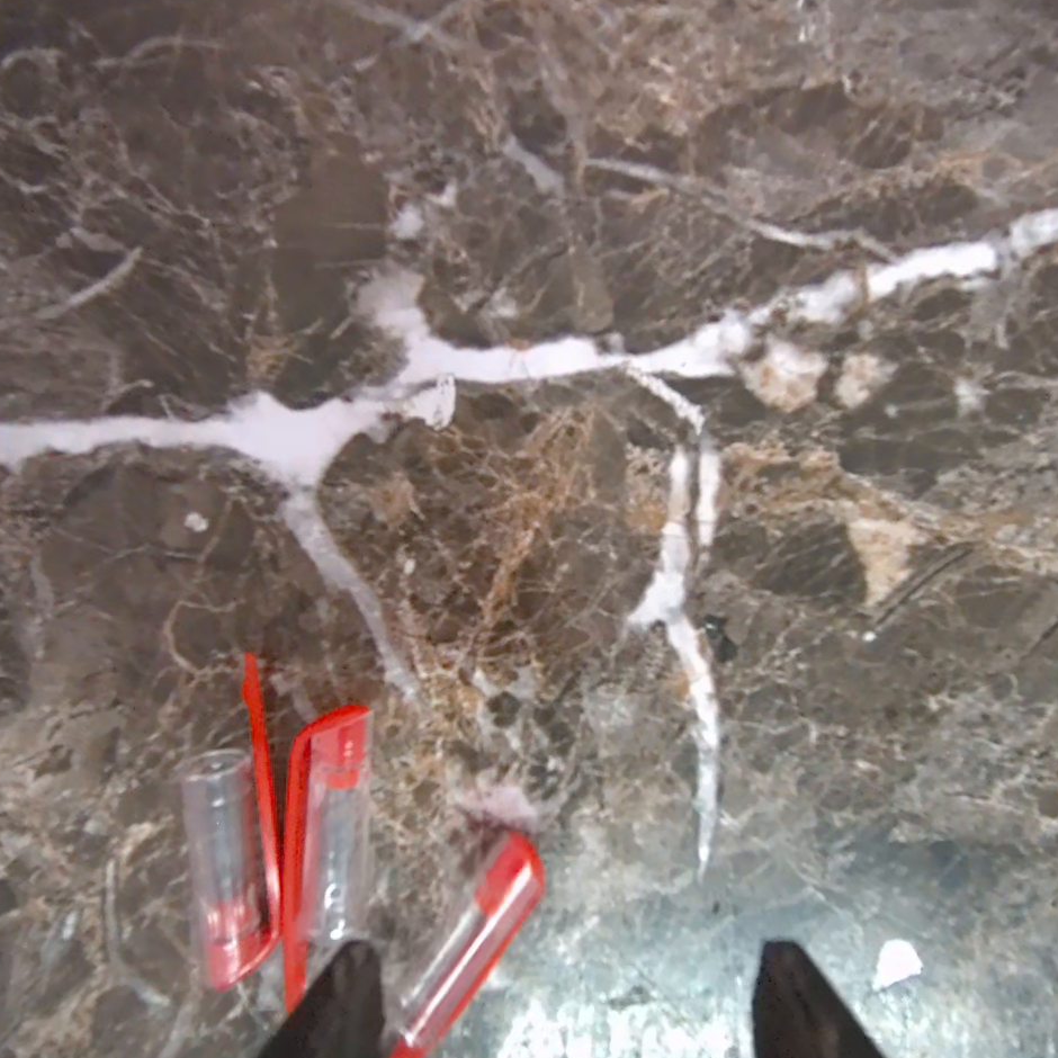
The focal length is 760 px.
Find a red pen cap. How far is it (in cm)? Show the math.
Position in the image: (328, 770)
Edge pixels: (284, 859), (373, 859)
Size in pixels = 373 − 284 = 89 px
Physical size ≈ 1.4 cm
Distance from the camera = focal length × physical size / size in pixels = 760 × 1.4 / 89 = 12.0 cm
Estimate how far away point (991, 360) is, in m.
0.135
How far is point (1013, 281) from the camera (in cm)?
13.4
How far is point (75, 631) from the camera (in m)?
0.124
